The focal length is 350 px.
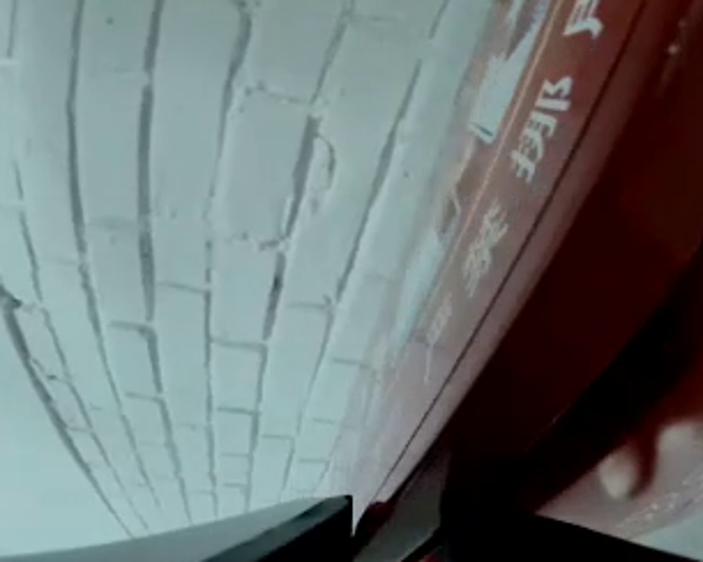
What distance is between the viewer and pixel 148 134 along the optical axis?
24.1 cm

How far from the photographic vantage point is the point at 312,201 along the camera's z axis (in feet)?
0.884

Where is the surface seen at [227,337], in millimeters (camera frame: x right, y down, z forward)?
(-128, 55, 351)

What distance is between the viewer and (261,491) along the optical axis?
1.821 feet

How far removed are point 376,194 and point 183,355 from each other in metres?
0.271

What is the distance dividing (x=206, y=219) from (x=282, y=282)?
0.269 ft

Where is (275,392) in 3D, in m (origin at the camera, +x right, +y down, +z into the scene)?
(-0.092, 0.130, 0.399)

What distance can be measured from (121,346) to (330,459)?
324mm

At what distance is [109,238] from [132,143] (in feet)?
0.302

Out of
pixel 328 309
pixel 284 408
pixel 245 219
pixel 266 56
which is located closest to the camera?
pixel 266 56

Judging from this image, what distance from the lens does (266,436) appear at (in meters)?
0.454

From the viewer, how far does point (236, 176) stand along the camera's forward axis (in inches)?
10.22

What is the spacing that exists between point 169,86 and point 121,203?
4.17 inches

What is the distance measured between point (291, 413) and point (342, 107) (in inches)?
13.77

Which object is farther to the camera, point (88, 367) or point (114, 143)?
point (88, 367)

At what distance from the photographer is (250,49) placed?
0.209 m

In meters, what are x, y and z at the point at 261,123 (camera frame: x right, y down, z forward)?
(-0.063, -0.109, 0.237)

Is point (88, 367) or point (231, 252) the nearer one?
point (231, 252)

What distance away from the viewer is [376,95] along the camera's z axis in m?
0.224

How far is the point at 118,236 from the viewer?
28.9cm

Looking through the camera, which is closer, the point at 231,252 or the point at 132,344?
the point at 231,252

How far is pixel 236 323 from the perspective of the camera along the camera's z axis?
0.341 m

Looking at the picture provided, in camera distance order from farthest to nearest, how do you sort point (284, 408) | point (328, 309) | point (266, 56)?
point (284, 408) > point (328, 309) > point (266, 56)
